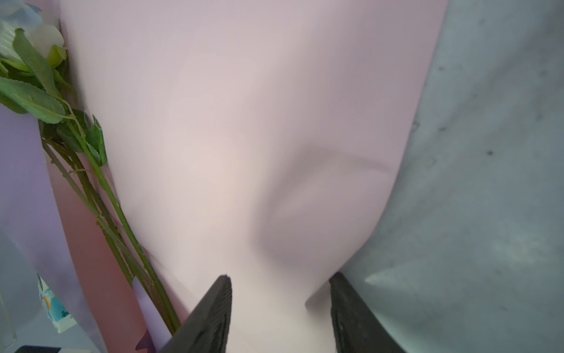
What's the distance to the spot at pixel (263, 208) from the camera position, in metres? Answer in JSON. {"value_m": 0.115}
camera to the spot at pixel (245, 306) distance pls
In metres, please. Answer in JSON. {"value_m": 0.148}
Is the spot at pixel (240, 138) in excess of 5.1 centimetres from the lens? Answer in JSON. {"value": true}
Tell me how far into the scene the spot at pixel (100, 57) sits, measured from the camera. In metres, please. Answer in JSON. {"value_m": 0.191}
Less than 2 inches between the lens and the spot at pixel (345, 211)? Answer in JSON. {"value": false}
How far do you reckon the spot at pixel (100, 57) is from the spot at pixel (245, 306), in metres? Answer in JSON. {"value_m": 0.250}
